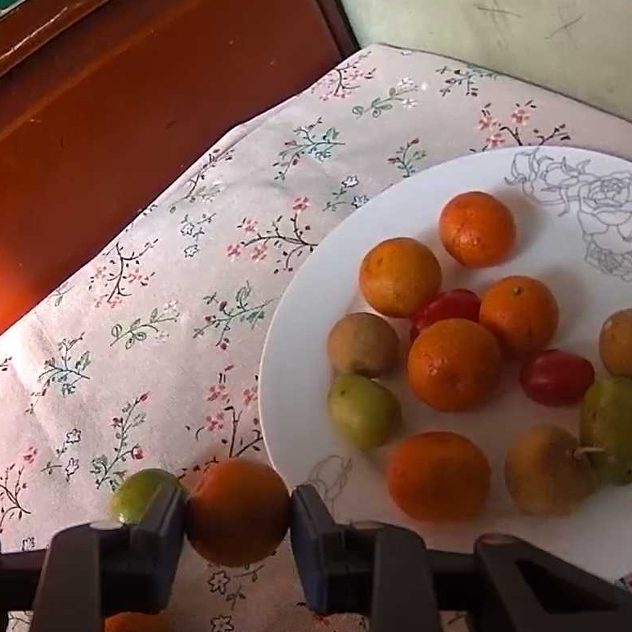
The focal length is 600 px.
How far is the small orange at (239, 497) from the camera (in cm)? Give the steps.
Actual span ≈ 2.5 cm
Edge pixels: (237, 567), (241, 458)
Apparent span = √((241 − 237)² + (567 − 458)²) = 109 px
Depth = focal length × actual span ÷ apparent span = 600 × 2.5 ÷ 109 = 13.8 cm
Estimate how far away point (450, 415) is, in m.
0.204
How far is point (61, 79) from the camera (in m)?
0.330
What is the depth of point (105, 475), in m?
0.278
